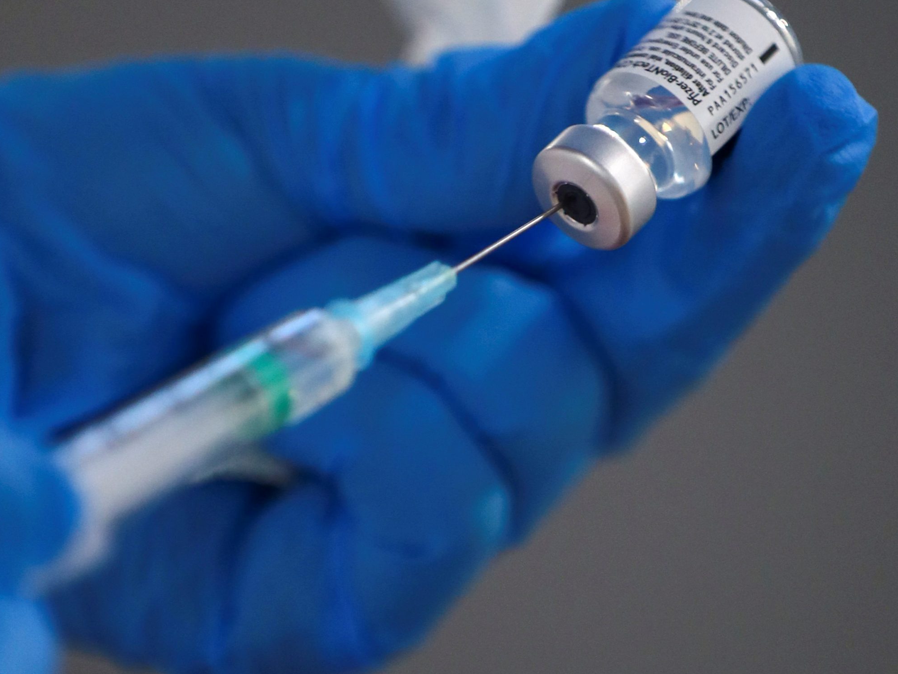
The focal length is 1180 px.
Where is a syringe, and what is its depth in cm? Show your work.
Location: (234, 403)
Endpoints: (31, 583), (557, 205)
Size in pixels = sqrt((557 - 31)^2 + (583 - 205)^2) = 648 px
True size ≈ 7.0 cm
Distance = focal length * true size / size in pixels = 1180 * 7.0 / 648 = 12.7 cm
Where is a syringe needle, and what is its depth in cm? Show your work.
Location: (506, 238)
Endpoints: (454, 270), (561, 205)
Size in pixels = sqrt((561 - 454)^2 + (270 - 205)^2) = 125 px
True size ≈ 1.5 cm
Distance = focal length * true size / size in pixels = 1180 * 1.5 / 125 = 14.2 cm
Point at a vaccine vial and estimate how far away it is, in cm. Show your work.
Location: (665, 114)
Endpoints: (559, 224), (767, 1)
Size in pixels = sqrt((767 - 559)^2 + (224 - 1)^2) = 305 px
True size ≈ 3.5 cm
Distance = focal length * true size / size in pixels = 1180 * 3.5 / 305 = 13.5 cm
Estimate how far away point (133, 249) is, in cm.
18.9
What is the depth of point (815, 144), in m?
0.138
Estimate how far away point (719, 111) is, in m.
0.135
